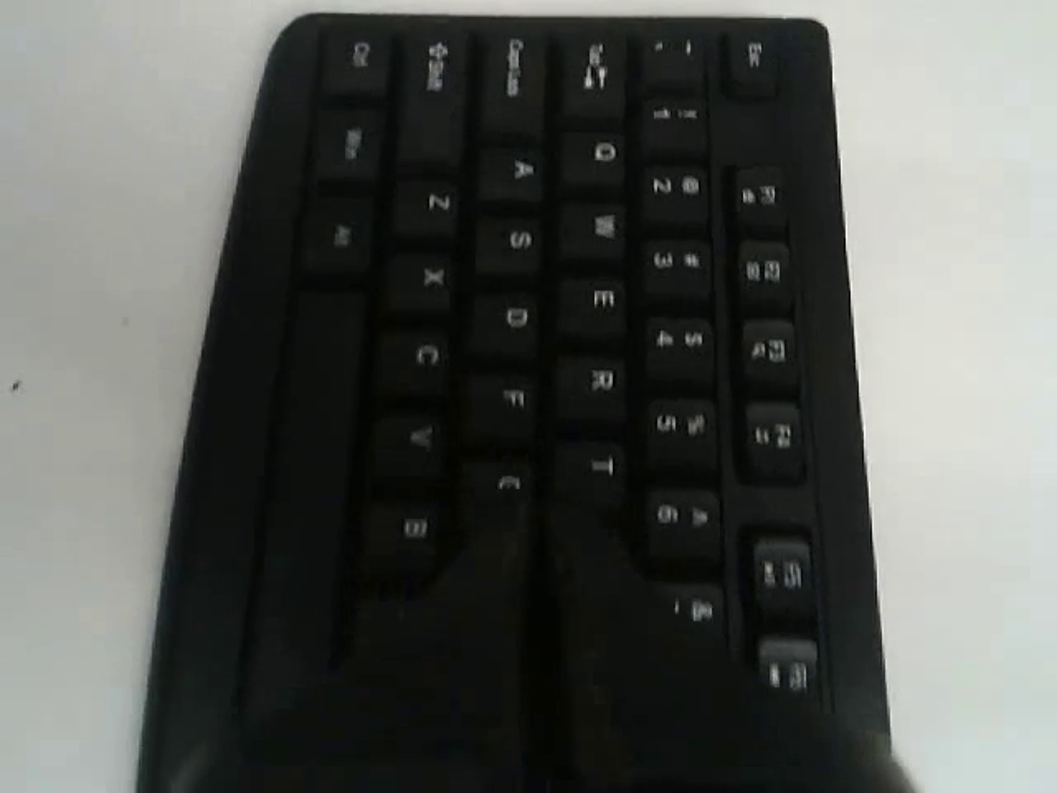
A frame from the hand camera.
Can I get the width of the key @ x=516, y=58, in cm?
I'd say 1.5 cm.
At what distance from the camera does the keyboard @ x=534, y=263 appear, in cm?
I'd say 18.0 cm.
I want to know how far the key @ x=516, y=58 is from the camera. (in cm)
Roughly 19.6 cm.
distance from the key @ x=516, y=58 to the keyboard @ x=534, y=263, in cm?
Roughly 5.4 cm in a straight line.
